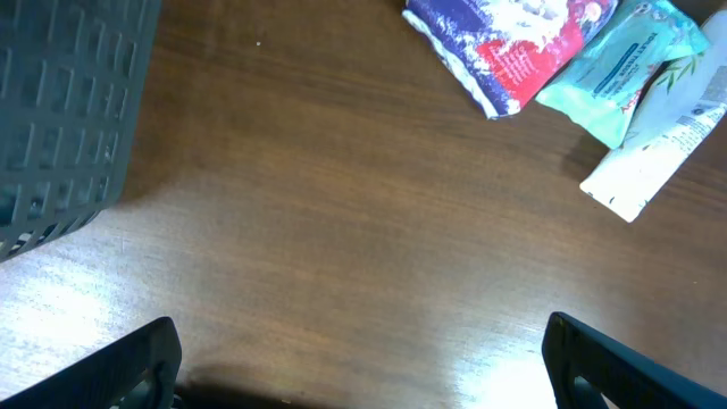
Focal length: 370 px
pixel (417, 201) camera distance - 36 cm
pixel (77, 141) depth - 26 cm
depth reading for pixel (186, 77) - 34 cm
